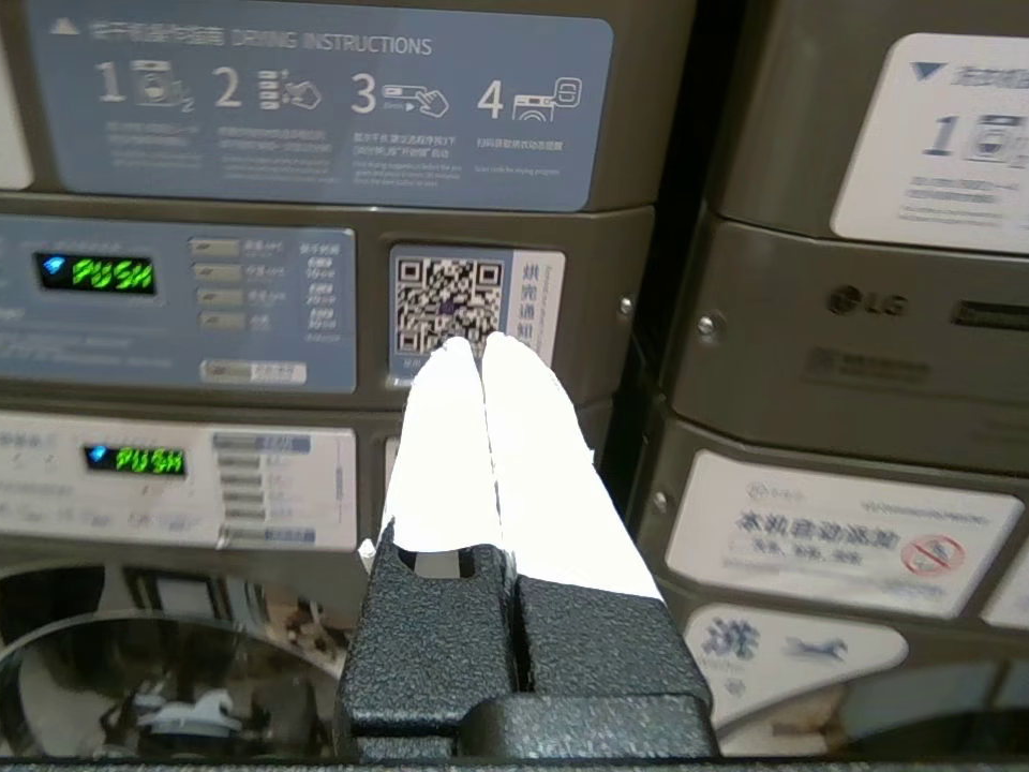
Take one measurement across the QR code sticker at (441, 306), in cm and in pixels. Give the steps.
True size ≈ 6.1 cm
Opposite edges: (396, 305), (501, 308)
Size in pixels = sqrt((501 - 396)^2 + (308 - 305)^2) = 105 px
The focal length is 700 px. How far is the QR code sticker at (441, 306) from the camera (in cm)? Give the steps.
Distance = focal length * true size / size in pixels = 700 * 6.1 / 105 = 40.7 cm
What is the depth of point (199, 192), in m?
0.372
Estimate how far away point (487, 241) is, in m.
0.387
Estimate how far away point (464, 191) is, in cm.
37.2
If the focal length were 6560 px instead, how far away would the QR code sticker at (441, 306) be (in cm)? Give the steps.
Distance = focal length * true size / size in pixels = 6560 * 6.1 / 105 = 381.1 cm
